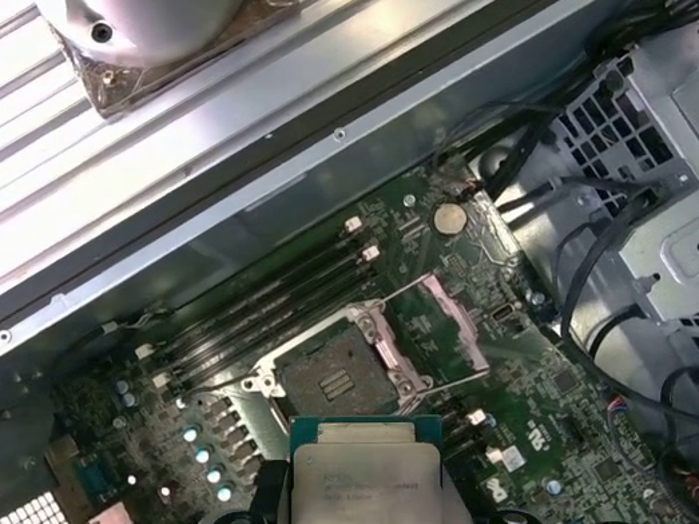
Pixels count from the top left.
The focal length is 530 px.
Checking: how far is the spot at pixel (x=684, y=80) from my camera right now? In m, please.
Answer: 0.263 meters.
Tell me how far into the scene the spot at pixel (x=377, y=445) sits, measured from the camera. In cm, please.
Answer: 15.3 centimeters.
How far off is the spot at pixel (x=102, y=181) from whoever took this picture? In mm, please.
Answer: 363 millimeters.
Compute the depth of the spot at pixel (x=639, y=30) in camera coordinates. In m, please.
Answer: 0.267 meters.
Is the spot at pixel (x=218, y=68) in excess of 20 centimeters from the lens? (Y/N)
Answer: Y.
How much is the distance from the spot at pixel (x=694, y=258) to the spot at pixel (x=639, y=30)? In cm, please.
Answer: 11.5 centimeters.
